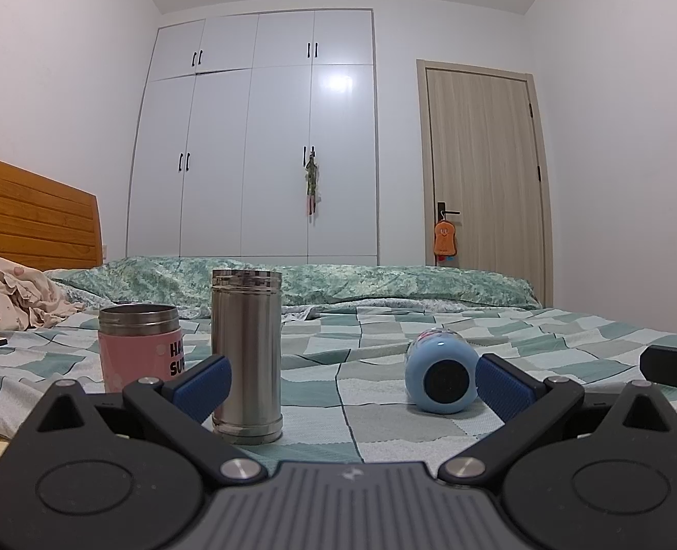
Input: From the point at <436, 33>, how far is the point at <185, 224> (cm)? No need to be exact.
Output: 225
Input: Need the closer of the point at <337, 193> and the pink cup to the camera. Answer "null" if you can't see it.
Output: pink cup
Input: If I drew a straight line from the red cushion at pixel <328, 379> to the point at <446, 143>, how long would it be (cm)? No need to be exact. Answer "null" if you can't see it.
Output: null
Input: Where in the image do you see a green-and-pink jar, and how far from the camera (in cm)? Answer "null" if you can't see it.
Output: null
